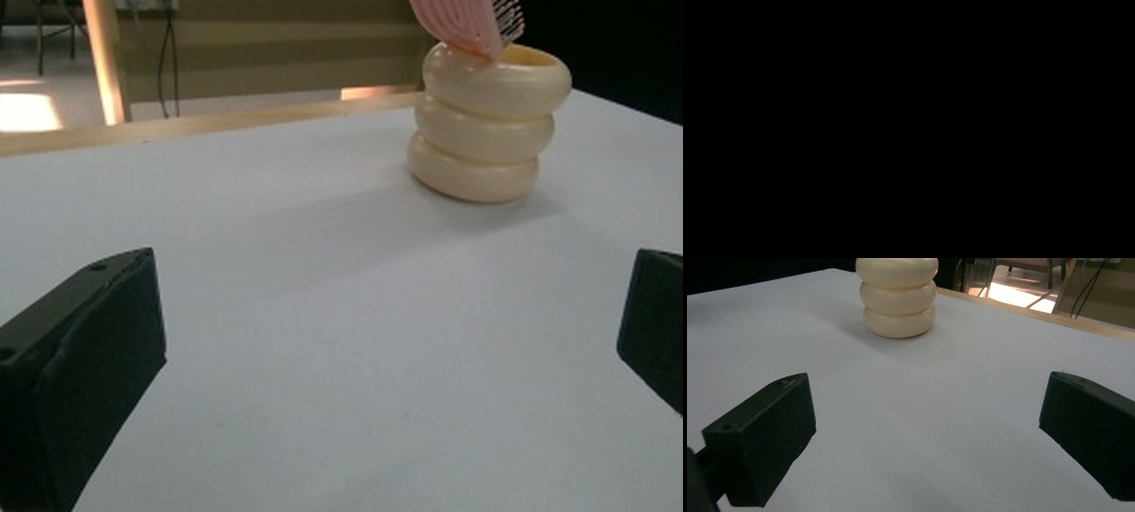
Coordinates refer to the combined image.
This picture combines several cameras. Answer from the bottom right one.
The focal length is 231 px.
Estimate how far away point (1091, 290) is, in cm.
116.8
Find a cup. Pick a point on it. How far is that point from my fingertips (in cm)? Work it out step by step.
Where the fingertips would meet: at (928, 398), depth ≈ 11.2 cm
Cup: at (898, 297), depth ≈ 27.5 cm
Ahead = object depth - fingertip depth = 27.5 - 11.2 = 16.3 cm
Right of the fingertips ≈ -2.3 cm
Down from the fingertips ≈ -11.1 cm
Total distance = √(ahead² + right² + down²) = √(16.3² + (-2.3)² + (-11.1)²) = 19.9 cm
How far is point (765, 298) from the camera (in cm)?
44.4
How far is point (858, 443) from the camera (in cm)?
17.7
